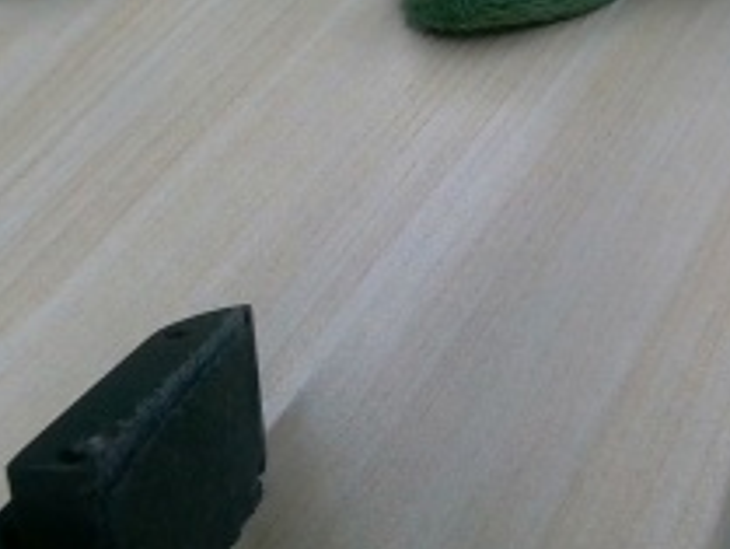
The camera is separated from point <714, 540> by 9.1 centimetres.
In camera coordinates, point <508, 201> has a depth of 12.2 centimetres.
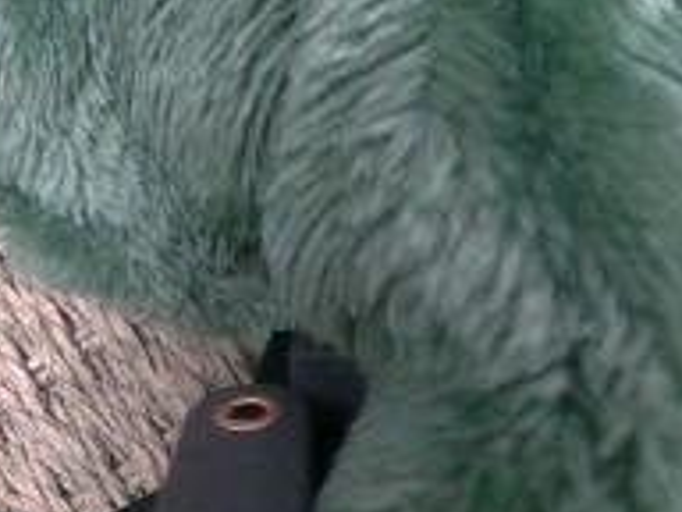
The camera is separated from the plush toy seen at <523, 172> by 6.1 centimetres.
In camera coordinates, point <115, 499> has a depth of 15.0 centimetres.
